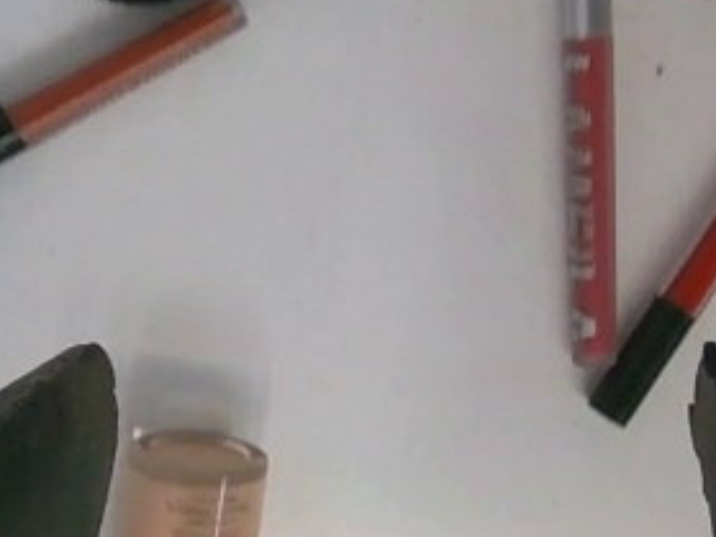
### Distance of the spot at <263, 427> from camera < 30 inches?
yes

### Distance of the spot at <571, 360> from camera < 7.4 inches?
no

### Distance of the spot at <588, 468> from camera < 8 inches?
no

### Distance of the spot at <93, 307> from camera < 30 inches?
yes

### Distance of the spot at <463, 57> from camera < 5 inches?
no

